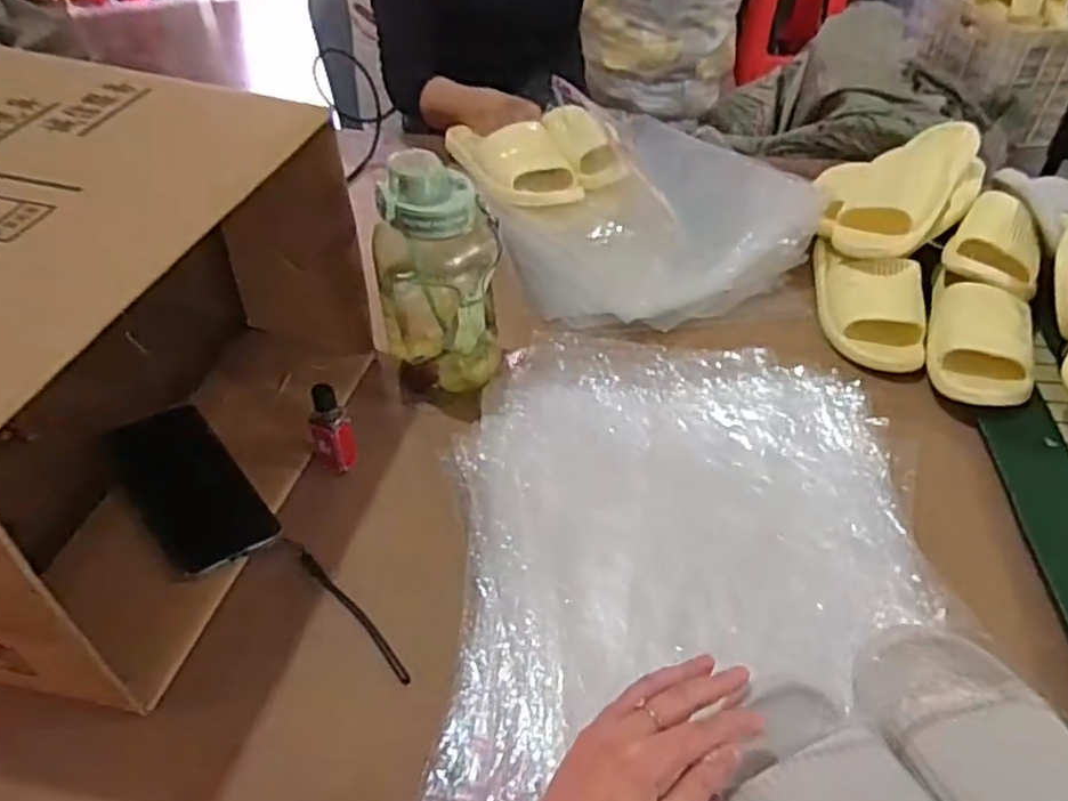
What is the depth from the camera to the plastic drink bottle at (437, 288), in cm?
66.4
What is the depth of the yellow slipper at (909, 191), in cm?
88.2
